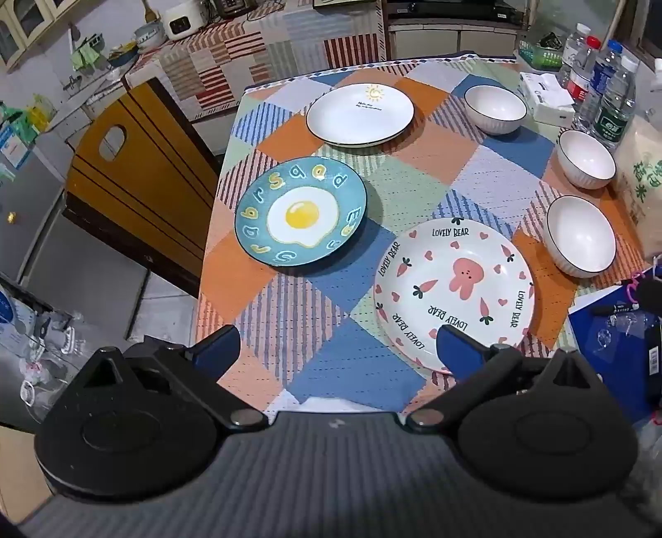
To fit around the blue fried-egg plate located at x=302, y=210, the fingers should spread 19.8 cm.
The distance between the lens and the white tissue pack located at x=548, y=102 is 44.4 cm.
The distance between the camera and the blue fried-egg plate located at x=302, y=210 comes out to 46.4 cm.
